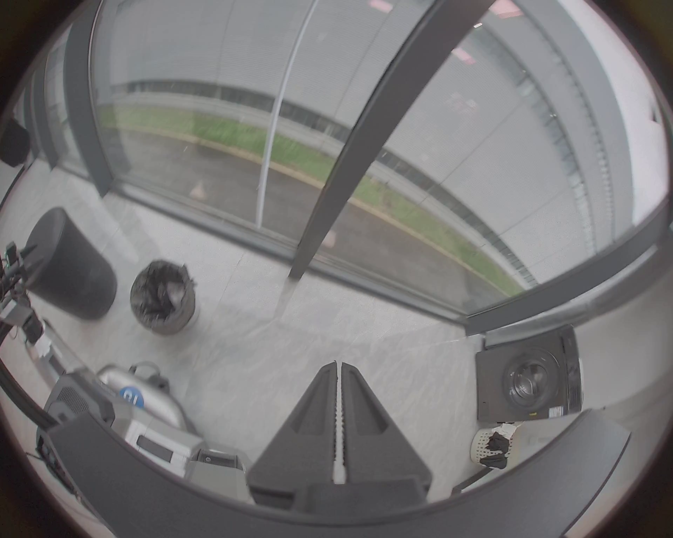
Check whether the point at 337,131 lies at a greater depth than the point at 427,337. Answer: nope
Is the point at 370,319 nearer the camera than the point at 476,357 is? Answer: yep
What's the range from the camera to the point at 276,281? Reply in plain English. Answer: It's about 905 mm away.
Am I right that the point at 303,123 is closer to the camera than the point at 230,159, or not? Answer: yep
